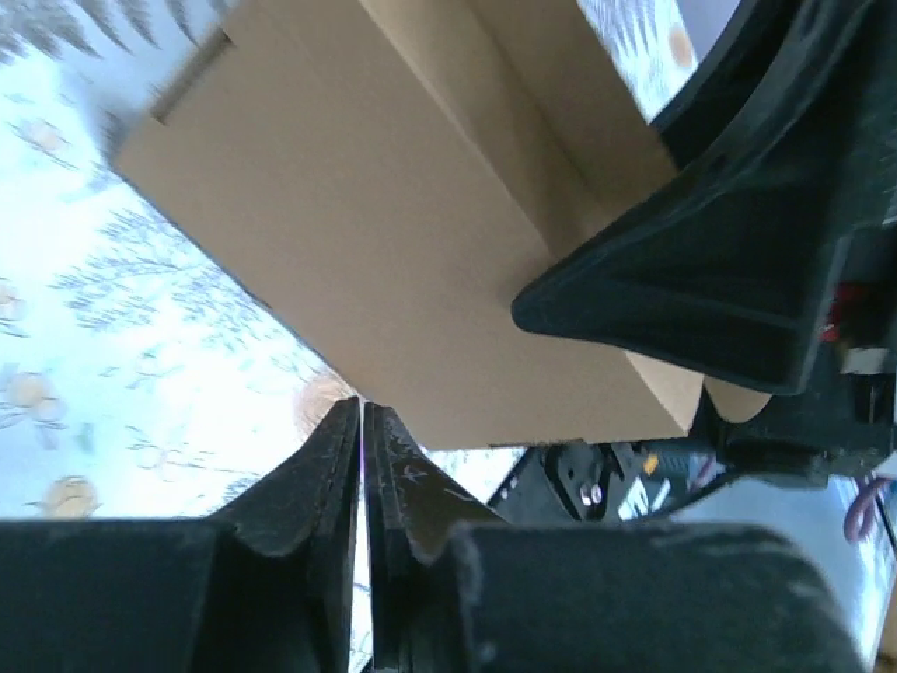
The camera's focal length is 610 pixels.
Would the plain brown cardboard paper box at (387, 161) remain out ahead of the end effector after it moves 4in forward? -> No.
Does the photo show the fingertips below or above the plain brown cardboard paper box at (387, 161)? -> Below.
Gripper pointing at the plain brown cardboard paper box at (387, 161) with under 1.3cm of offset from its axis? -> No.
